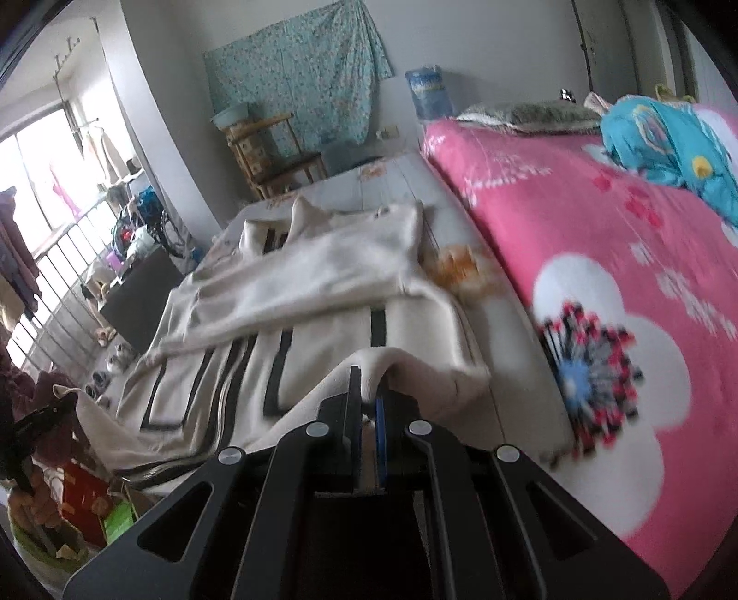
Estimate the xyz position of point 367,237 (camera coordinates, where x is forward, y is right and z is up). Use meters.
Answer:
(0.393, 0.003, 0.097)

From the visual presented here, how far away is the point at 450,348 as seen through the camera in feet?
0.73

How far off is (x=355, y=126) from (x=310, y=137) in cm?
34.6

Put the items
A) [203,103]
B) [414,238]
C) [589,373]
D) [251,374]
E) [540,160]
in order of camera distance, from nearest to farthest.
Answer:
[589,373] < [251,374] < [414,238] < [540,160] < [203,103]

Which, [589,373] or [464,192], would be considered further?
[464,192]

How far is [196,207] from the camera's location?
161.6cm

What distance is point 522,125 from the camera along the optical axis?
515 millimetres

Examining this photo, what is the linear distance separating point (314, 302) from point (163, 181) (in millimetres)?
1949

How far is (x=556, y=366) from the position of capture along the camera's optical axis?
0.20m

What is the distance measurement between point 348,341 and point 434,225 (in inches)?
8.29

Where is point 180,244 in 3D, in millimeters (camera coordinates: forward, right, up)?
(1822, -1425, 473)

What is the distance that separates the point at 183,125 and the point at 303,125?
2.884 ft

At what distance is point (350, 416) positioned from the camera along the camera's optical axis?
9.0cm

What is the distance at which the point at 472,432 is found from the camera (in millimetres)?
176

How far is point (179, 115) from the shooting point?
49.99 inches

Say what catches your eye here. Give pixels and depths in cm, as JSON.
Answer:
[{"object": "patterned teal cloth", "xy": [294, 69], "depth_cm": 143.8}, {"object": "pink flowered blanket", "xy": [599, 258], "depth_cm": 21.3}]

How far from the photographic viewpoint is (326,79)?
151.2 centimetres

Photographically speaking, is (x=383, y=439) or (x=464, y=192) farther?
(x=464, y=192)
